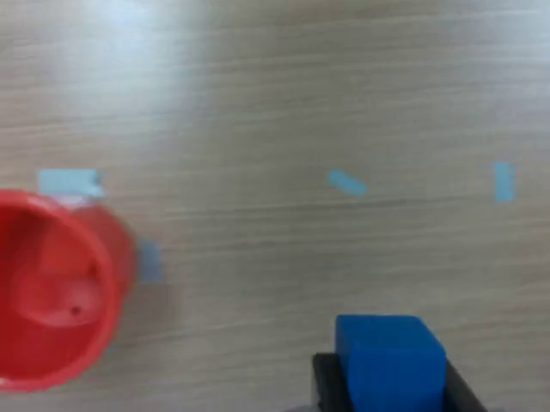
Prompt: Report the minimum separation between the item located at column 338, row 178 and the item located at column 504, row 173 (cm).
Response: 7.5

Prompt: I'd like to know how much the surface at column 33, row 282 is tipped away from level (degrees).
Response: 2

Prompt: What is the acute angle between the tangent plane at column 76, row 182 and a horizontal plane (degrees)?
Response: 0

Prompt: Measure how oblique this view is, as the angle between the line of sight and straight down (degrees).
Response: 9

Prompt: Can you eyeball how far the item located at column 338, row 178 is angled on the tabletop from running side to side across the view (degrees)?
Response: 29

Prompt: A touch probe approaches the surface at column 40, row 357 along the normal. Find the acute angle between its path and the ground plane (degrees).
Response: 0

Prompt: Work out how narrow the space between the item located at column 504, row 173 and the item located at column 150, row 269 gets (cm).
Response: 20.3

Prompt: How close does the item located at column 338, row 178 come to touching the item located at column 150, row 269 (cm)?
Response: 10.8

